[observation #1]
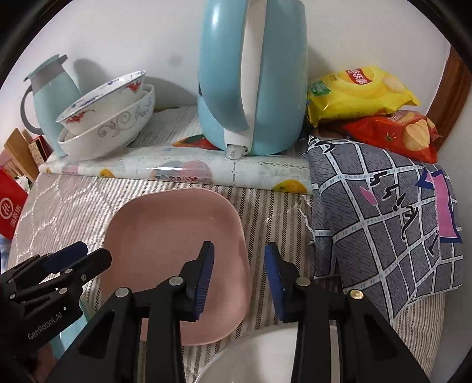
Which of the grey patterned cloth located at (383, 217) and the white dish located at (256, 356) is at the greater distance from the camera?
The grey patterned cloth
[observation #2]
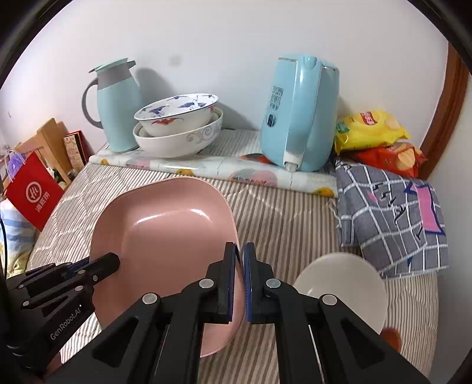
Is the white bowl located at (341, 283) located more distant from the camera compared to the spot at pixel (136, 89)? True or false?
False
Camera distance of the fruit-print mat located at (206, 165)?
About 31 cm
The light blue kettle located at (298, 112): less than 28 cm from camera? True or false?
True
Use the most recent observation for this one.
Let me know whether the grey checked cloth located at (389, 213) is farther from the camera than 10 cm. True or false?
True
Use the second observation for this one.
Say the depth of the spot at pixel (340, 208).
About 25 cm
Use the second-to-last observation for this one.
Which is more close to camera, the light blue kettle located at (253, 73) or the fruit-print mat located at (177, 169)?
The light blue kettle
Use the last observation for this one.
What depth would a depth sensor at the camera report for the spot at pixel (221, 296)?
About 7 cm
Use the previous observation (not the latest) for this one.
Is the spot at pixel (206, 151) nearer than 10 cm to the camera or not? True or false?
False
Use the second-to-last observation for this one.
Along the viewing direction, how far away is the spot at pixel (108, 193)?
About 21 cm
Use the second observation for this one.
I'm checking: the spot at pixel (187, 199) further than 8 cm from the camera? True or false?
True
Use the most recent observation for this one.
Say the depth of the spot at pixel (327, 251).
About 23 cm
